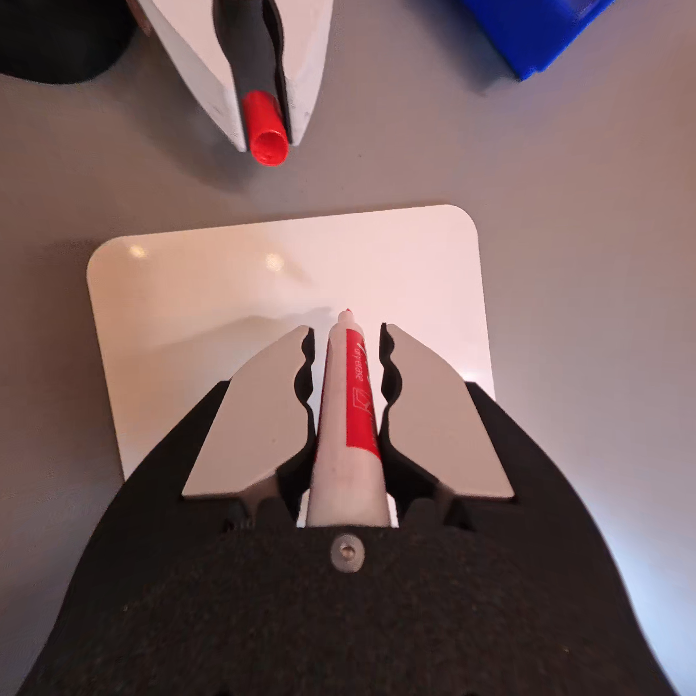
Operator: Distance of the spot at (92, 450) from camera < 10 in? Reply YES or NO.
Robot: YES
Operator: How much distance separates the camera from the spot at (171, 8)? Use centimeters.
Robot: around 9.5 cm
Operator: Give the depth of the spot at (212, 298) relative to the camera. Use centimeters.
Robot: around 17.0 cm
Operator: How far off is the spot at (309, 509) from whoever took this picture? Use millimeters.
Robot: around 62 mm
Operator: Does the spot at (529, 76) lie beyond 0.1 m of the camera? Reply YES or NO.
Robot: YES
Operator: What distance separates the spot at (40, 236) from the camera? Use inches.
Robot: around 6.3 in
